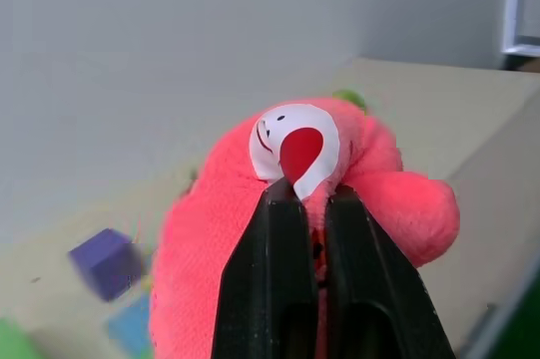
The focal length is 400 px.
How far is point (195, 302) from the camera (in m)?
0.105
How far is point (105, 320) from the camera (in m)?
0.355
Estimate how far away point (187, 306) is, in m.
0.106
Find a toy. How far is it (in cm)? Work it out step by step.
Location: (107, 260)
Opposite edges: (93, 237), (126, 289)
Size in pixels = sqrt((126 - 93)^2 + (289 - 237)^2) = 62 px
Real size: about 6.0 cm
Depth = focal length * real size / size in pixels = 400 * 6.0 / 62 = 38.7 cm
